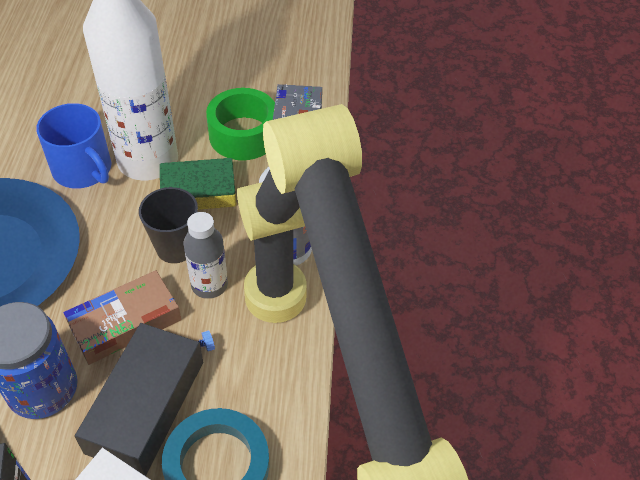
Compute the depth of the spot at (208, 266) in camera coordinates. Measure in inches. 37.5
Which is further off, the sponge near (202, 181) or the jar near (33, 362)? sponge
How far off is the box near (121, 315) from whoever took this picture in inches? 37.4
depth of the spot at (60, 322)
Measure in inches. 38.5
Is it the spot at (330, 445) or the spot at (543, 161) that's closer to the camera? spot at (330, 445)
